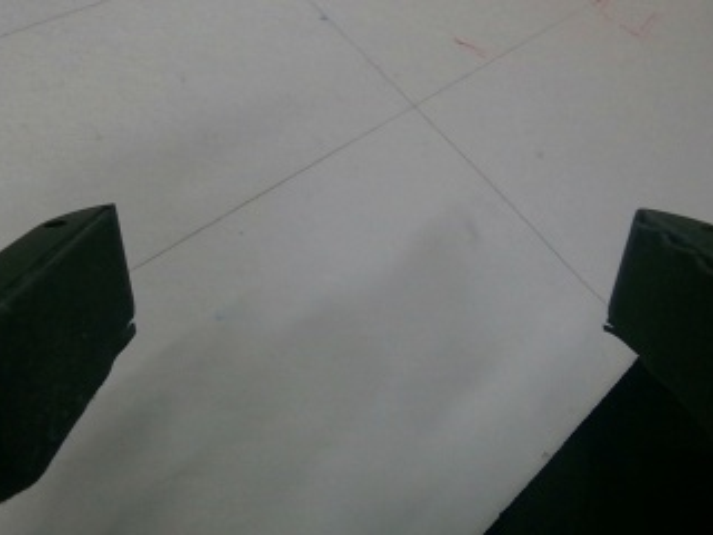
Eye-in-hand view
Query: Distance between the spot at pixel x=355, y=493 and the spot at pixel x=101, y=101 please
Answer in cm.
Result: Just about 13.5 centimeters.
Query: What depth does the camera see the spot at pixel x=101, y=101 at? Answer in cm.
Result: It's 14.5 centimeters away.
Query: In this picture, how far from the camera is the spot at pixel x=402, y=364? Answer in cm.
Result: 13.1 centimeters, roughly.
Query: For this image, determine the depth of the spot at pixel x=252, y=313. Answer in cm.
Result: Estimated at 12.8 centimeters.
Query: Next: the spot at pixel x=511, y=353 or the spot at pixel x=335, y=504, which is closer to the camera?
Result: Should be the spot at pixel x=335, y=504.
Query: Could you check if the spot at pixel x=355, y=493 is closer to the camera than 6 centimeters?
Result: no
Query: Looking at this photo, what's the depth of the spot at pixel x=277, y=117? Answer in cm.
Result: Roughly 15.6 centimeters.
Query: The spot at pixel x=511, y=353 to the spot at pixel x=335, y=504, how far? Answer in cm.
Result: Straight line: 6.4 centimeters.
